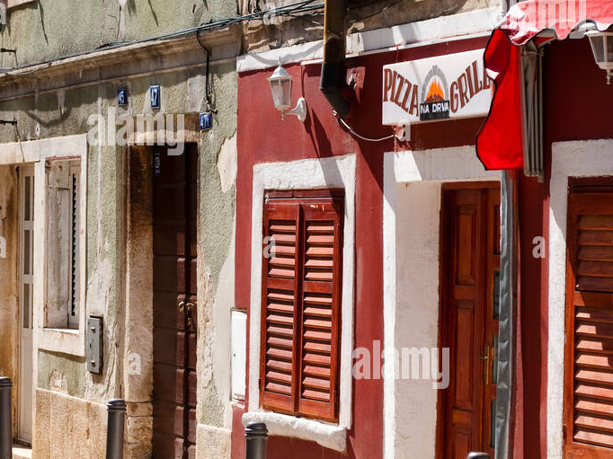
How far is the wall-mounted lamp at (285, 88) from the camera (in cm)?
1050.8
